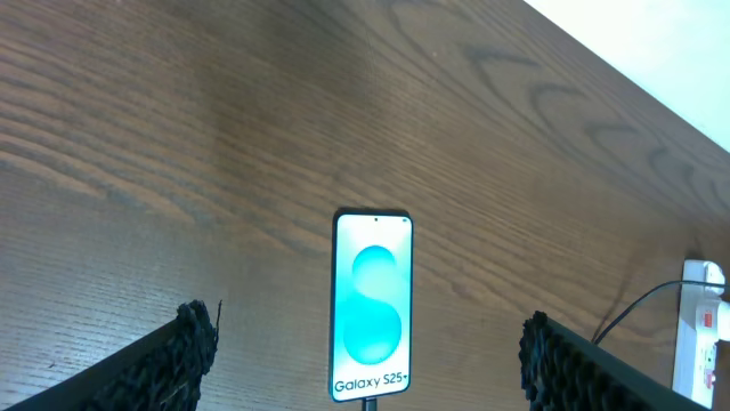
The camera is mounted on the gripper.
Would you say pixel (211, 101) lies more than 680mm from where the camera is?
no
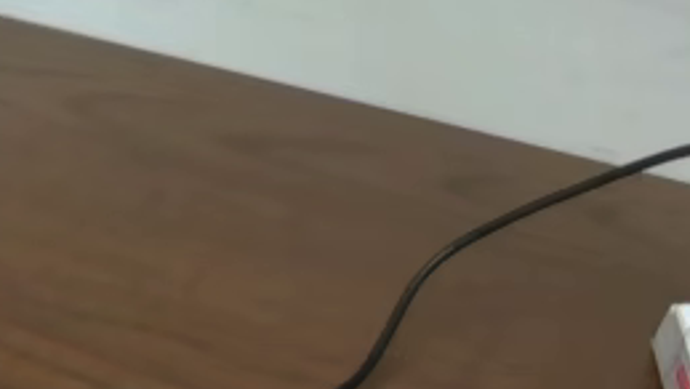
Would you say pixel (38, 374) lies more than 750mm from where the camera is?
no
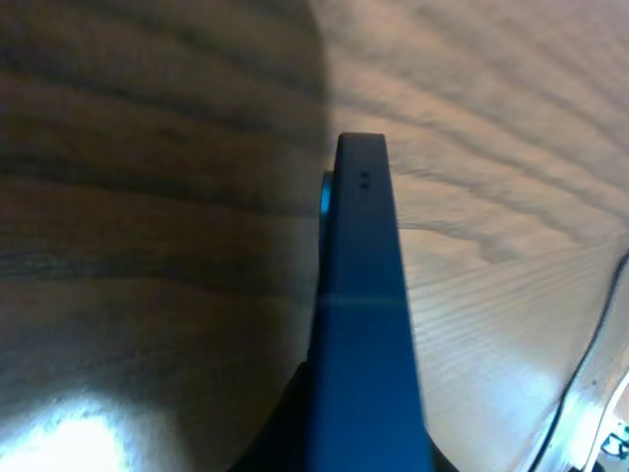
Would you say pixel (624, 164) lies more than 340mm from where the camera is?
no
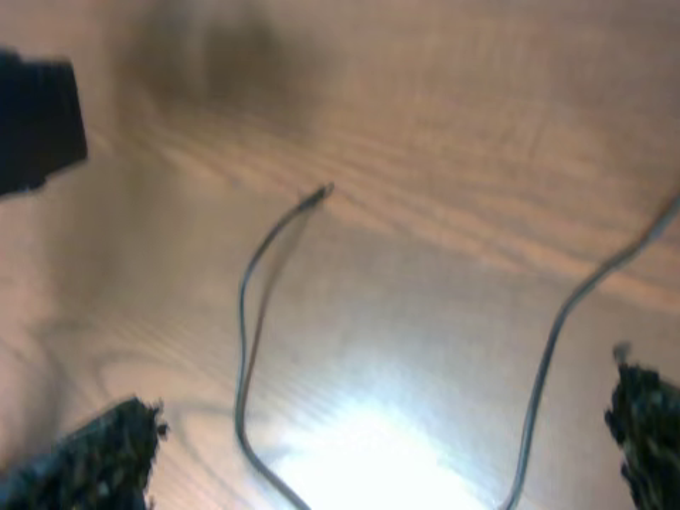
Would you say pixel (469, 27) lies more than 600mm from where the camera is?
no
